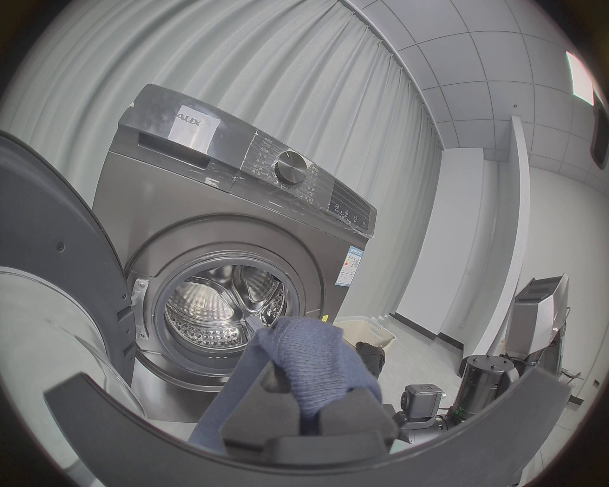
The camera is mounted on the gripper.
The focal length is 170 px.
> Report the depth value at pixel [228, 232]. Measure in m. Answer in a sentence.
The depth of pixel [228, 232] is 0.27 m.
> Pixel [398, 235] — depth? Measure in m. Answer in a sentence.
In camera coordinates, pixel [398, 235] has a depth of 1.62 m.
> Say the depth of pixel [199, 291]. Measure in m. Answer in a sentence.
The estimated depth of pixel [199, 291] from the camera is 0.52 m.
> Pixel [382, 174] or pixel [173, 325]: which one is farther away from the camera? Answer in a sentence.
Looking at pixel [382, 174] and pixel [173, 325], the one further back is pixel [382, 174].
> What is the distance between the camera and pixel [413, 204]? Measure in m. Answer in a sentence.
From where the picture was taken, pixel [413, 204] is about 1.65 m away.
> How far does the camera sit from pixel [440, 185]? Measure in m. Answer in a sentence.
The estimated depth of pixel [440, 185] from the camera is 1.98 m.
